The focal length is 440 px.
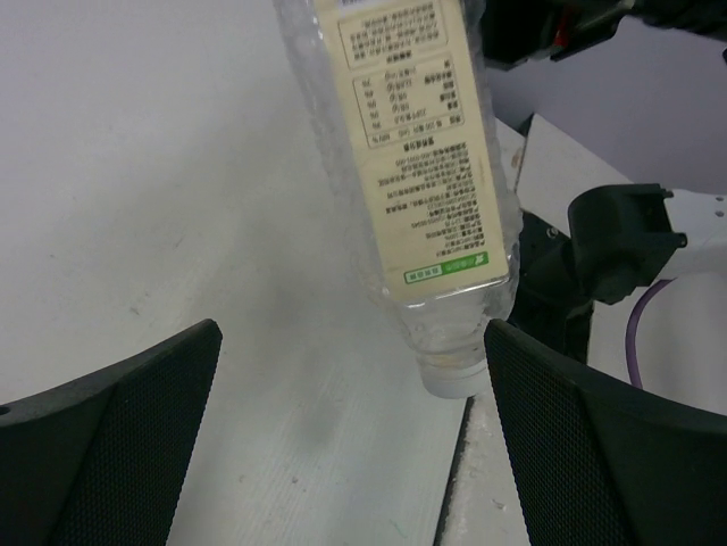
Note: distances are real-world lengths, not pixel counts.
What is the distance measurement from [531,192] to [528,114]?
0.155m

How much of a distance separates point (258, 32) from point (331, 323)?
334 mm

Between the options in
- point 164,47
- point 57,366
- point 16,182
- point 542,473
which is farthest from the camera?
point 164,47

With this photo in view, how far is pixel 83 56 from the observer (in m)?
0.373

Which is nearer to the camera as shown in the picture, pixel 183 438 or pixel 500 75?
pixel 183 438

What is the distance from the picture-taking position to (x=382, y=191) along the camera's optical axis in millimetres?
173

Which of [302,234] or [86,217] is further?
[302,234]

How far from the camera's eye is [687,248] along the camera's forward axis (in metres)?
0.337

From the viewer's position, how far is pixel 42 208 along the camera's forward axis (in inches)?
12.12

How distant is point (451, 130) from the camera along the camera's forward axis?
166 millimetres

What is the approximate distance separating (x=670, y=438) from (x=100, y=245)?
347 mm

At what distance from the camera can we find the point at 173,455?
115 mm

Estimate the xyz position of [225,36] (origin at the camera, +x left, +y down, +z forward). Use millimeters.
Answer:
(150, -247, 452)

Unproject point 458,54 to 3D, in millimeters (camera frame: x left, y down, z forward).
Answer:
(-31, -80, 158)

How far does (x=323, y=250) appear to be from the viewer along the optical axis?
391mm

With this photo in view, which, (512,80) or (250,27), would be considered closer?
(250,27)

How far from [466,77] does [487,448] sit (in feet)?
1.018

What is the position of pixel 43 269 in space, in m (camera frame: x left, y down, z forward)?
(0.218, -0.005, 0.292)

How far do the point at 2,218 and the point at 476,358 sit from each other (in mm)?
319

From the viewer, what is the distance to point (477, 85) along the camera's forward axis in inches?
6.50

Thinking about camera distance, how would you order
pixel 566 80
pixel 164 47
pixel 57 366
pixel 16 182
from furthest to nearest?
pixel 566 80 → pixel 164 47 → pixel 16 182 → pixel 57 366

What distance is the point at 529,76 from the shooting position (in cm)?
59.3

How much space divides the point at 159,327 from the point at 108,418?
9.45 inches
